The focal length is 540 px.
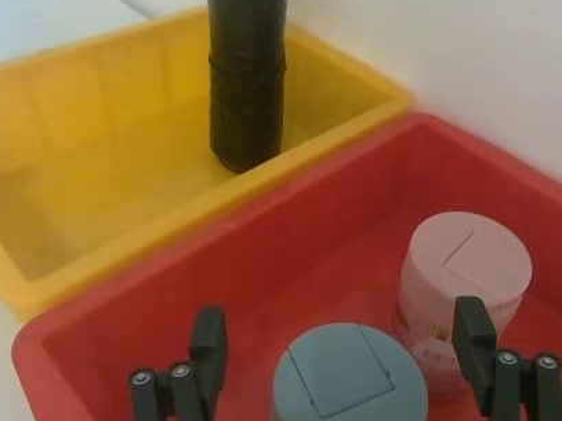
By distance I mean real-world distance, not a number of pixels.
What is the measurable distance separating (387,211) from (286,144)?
3.56 inches

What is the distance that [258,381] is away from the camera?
10.11 inches

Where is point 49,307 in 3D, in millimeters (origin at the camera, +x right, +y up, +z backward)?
(-86, -36, -209)

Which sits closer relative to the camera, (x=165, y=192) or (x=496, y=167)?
(x=496, y=167)

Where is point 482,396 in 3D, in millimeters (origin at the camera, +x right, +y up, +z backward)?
(55, -51, -144)

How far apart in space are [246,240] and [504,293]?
4.45 inches

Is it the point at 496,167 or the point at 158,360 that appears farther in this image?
the point at 496,167

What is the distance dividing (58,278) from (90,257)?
0.014 m

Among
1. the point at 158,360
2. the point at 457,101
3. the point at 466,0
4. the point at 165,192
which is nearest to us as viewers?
the point at 158,360

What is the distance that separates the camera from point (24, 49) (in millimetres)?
465

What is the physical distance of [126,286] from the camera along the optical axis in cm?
21.4

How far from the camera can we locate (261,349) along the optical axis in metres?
0.268

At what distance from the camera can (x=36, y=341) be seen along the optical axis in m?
0.196

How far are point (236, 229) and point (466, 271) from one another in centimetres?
9.8

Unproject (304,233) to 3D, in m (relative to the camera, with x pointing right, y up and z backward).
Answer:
(0.012, -0.012, -0.280)

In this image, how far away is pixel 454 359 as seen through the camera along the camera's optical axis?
8.71 inches

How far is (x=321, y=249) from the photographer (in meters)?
0.298

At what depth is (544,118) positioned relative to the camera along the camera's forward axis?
272 mm

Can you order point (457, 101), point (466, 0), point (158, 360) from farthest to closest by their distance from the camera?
1. point (457, 101)
2. point (466, 0)
3. point (158, 360)

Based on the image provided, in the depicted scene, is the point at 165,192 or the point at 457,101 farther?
the point at 165,192

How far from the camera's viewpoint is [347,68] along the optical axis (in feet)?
1.125

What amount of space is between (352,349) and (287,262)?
0.357 feet

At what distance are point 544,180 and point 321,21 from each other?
182 mm
